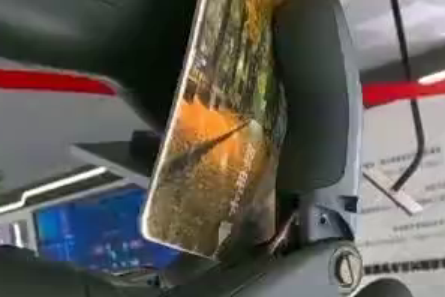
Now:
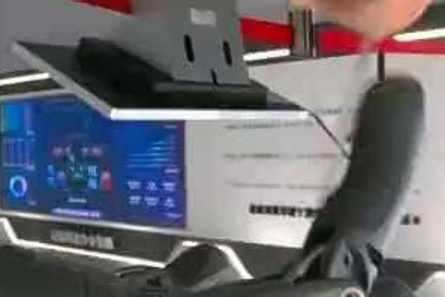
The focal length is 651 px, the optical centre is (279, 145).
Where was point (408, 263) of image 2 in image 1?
out of view
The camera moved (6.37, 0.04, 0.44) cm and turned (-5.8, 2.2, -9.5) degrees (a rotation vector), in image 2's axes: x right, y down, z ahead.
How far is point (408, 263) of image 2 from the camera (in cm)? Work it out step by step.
In image 1: out of view, so can't triangulate
Depth by eye ≈ 503.3 cm
